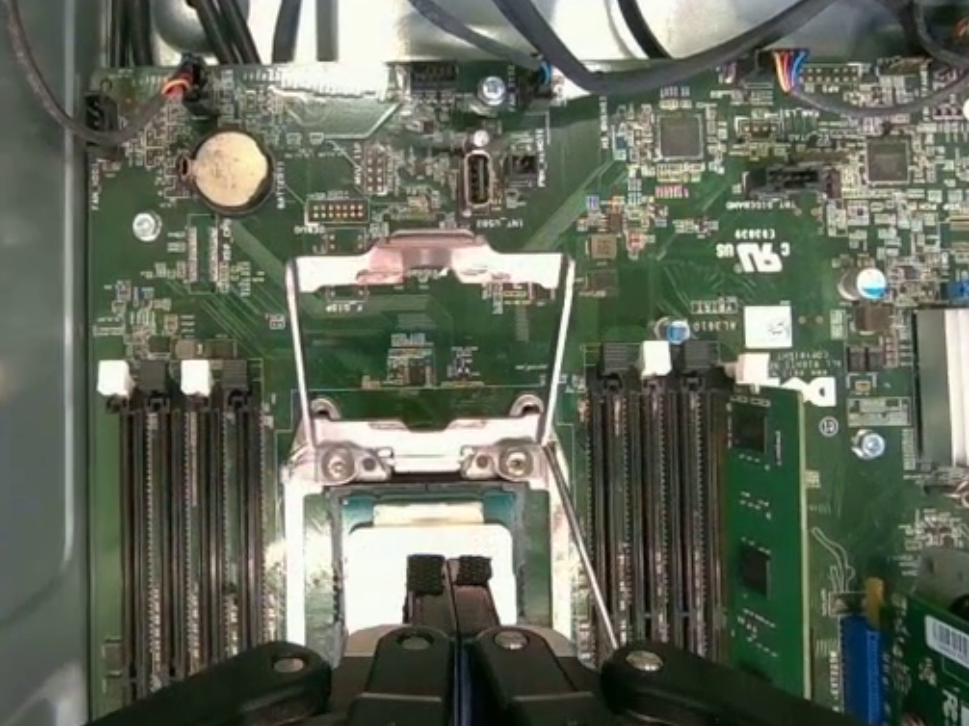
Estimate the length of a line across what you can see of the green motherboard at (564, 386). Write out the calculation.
Actual size ≈ 21.9 cm
Endpoints: (96, 390), (943, 383)
Size in pixels = √((943 - 96)² + (390 - 383)²) = 847 px
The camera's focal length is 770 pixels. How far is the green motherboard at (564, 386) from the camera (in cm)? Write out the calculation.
Depth = focal length × actual size / size in pixels = 770 × 21.9 / 847 = 19.9 cm
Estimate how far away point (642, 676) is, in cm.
10.2
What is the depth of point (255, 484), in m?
0.202
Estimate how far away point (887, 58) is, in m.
0.224
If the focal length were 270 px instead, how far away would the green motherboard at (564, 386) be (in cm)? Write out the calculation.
Depth = focal length × actual size / size in pixels = 270 × 21.9 / 847 = 7.0 cm
